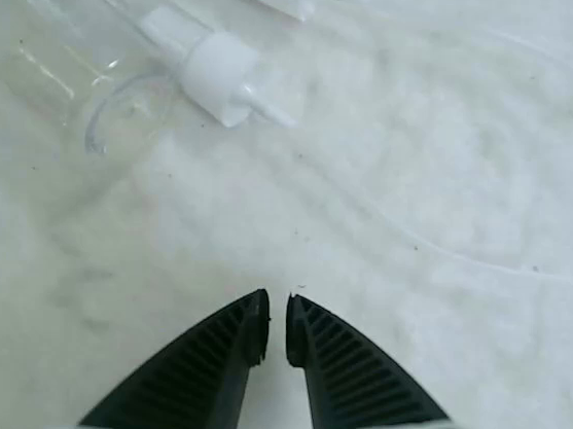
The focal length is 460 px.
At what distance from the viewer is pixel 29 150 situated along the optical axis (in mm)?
155

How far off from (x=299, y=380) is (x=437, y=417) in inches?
2.36

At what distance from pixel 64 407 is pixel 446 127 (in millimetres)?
146

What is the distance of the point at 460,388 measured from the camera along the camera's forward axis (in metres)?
0.13

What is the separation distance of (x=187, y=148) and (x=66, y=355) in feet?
0.24

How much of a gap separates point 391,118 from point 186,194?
70 mm

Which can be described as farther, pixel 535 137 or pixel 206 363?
pixel 535 137

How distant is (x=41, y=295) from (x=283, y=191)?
81 millimetres

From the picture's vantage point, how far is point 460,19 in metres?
0.15

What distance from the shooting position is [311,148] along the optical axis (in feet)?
0.49

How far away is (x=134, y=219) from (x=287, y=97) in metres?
0.06

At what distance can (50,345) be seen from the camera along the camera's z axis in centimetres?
14.3

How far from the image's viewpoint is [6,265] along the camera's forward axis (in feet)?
0.49

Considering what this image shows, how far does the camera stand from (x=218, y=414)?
0.284 feet

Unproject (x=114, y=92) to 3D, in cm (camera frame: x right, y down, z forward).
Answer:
(-5.6, -4.0, 15.4)

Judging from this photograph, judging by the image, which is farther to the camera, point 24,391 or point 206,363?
point 24,391

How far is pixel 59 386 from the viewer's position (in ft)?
0.46

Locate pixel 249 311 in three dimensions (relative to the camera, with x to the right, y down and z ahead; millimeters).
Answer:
(-9, 24, 116)

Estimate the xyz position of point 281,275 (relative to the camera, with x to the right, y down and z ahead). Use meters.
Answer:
(-0.002, 0.019, 0.143)

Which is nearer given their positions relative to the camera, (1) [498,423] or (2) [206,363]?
(2) [206,363]

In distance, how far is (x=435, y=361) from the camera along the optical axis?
0.445ft
